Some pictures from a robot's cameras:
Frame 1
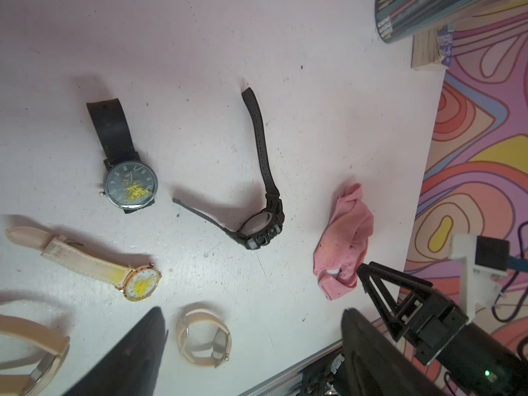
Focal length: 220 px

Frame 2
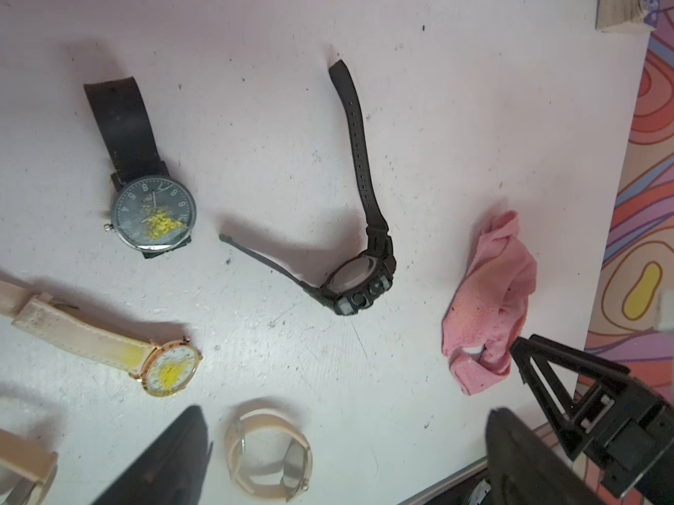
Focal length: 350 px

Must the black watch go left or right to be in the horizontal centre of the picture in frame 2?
right
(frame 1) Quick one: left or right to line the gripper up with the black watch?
left
